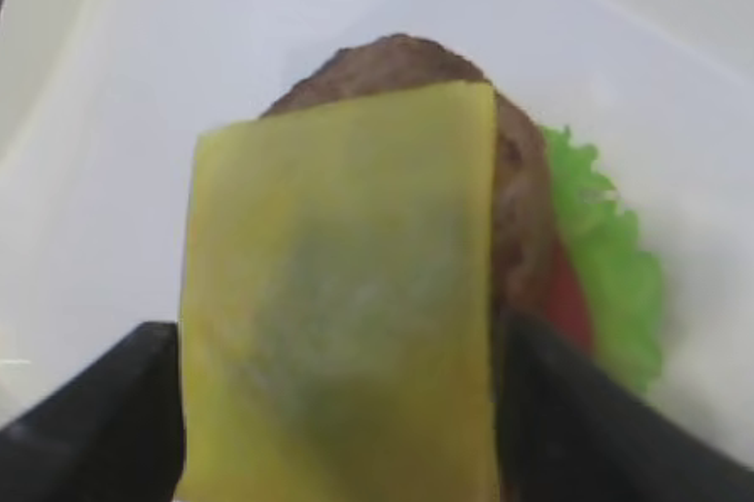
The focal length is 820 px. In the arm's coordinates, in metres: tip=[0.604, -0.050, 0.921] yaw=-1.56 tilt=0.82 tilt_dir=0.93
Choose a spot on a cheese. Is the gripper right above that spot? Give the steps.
Cheese: at (339, 325)
Spot straight below the gripper: (462, 367)
Offset right in the picture ≈ -0.028 m
Offset up in the picture ≈ 0.007 m
Picture right, in the arm's axes = (cos(yaw), sin(yaw)) = (cos(-1.56), sin(-1.56)) = (0.011, -1.000)
Picture up, in the arm's axes = (-sin(yaw), cos(yaw)) = (1.000, 0.011)
Move = offset right × picture right + offset up × picture up = -0.028 × (0.011, -1.000) + 0.007 × (1.000, 0.011) = (0.007, 0.028) m
New position = tip + move = (0.604, -0.050) + (0.007, 0.028) = (0.611, -0.022) m
Length of the move = √(0.007² + 0.028²) = 0.029 m
Lined up (within 0.02 m)? 0.029 ≥ 0.02, so no
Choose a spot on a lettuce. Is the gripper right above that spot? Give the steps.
Lettuce: at (625, 275)
Spot straight below the gripper: (462, 367)
Offset right in the picture ≈ 0.021 m
Offset up in the picture ≈ 0.017 m
Picture right, in the arm's axes = (cos(yaw), sin(yaw)) = (cos(-1.56), sin(-1.56)) = (0.011, -1.000)
Picture up, in the arm's axes = (-sin(yaw), cos(yaw)) = (1.000, 0.011)
Move = offset right × picture right + offset up × picture up = 0.021 × (0.011, -1.000) + 0.017 × (1.000, 0.011) = (0.017, -0.021) m
New position = tip + move = (0.604, -0.050) + (0.017, -0.021) = (0.621, -0.071) m
Length of the move = √(0.017² + (-0.021)²) = 0.027 m
Lined up (within 0.02 m)? 0.027 ≥ 0.02, so no
